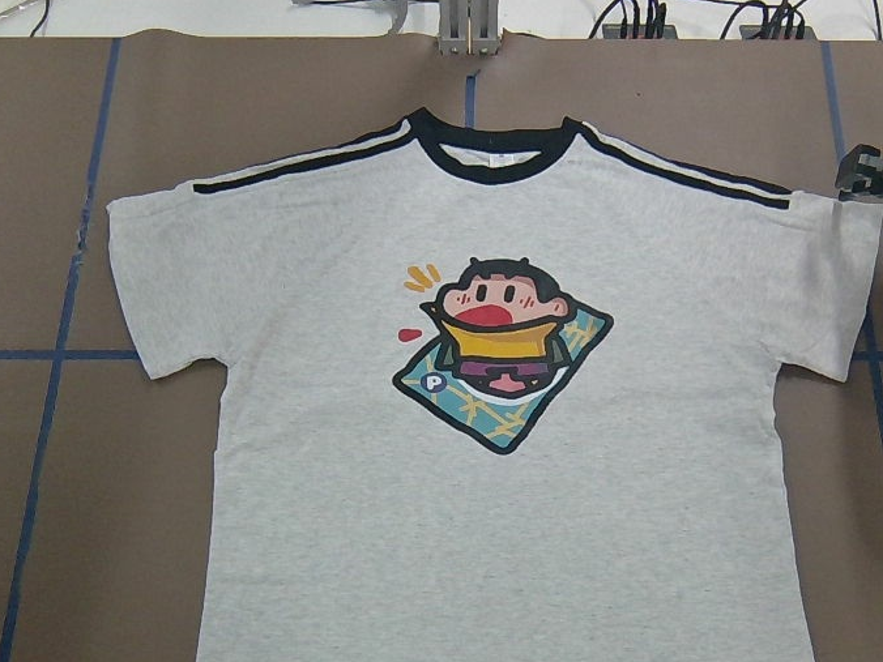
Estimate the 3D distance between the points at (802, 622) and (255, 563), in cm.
48.9
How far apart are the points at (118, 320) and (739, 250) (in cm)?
63.0
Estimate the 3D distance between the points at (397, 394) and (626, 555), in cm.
26.3
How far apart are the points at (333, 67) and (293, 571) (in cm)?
58.1
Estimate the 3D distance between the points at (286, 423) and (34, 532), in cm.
24.4
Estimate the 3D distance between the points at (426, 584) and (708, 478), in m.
0.28
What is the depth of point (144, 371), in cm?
88.8
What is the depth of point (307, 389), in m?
0.88
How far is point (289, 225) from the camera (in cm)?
94.4
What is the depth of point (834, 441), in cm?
87.0
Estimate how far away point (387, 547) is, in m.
0.83
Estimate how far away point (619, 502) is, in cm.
84.9
